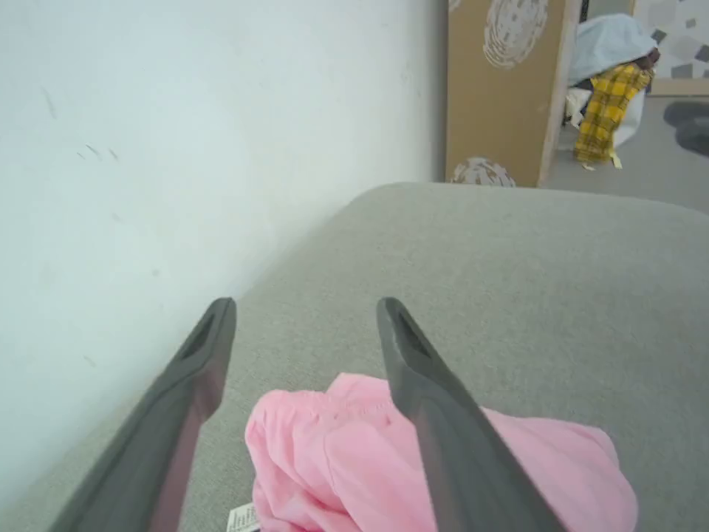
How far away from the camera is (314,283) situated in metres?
0.44

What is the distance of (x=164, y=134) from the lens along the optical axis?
419mm

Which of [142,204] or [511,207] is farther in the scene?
[511,207]

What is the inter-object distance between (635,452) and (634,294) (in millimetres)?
163

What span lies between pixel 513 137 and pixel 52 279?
112.2 cm

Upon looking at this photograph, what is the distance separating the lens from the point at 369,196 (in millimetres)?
618

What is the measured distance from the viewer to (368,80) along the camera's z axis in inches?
29.34

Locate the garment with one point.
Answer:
(329,459)

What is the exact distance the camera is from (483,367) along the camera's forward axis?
0.996 feet

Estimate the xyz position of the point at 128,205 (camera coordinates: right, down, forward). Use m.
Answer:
(-0.269, -0.073, 0.406)

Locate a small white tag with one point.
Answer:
(241, 518)

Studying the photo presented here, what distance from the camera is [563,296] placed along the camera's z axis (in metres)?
0.36

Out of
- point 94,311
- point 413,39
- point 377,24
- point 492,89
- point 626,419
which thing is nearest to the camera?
point 626,419

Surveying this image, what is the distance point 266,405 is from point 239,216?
1.208ft

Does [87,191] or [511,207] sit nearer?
[87,191]

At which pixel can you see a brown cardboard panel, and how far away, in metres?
(499, 89), 1.014 metres

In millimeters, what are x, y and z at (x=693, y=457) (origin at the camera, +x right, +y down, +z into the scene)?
(222, 125, 247)

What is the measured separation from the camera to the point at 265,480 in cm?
22.5

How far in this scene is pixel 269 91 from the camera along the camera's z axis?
21.15 inches
